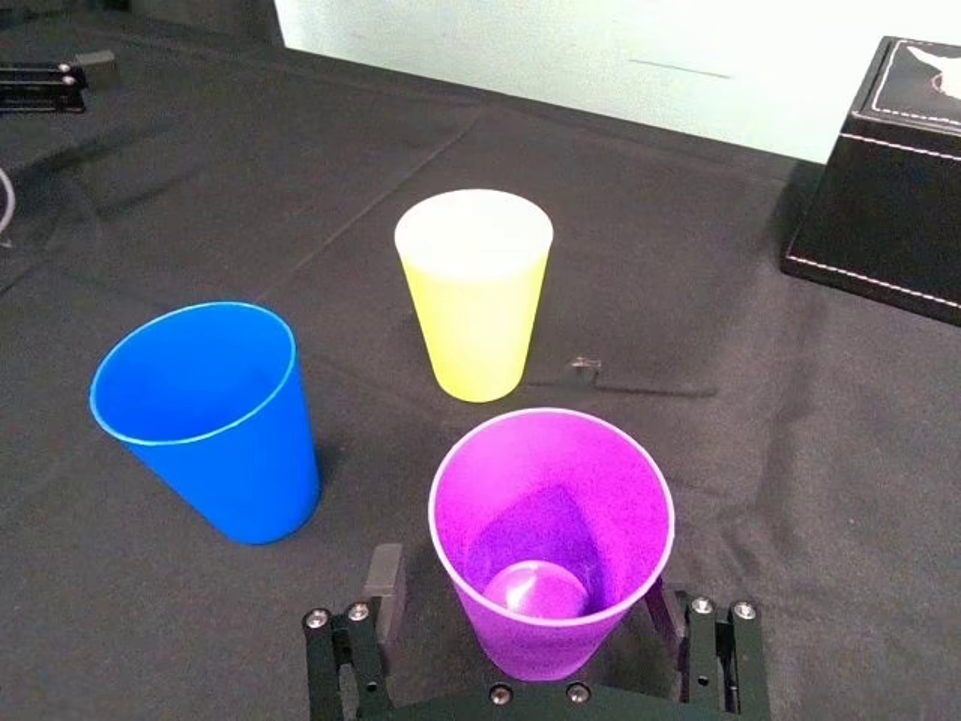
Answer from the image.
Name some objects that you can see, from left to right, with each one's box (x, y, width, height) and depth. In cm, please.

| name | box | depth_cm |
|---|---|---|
| blue cup | [90, 302, 231, 242] | 23.3 |
| yellow cup | [395, 189, 158, 214] | 27.3 |
| black leather box | [782, 38, 179, 286] | 30.2 |

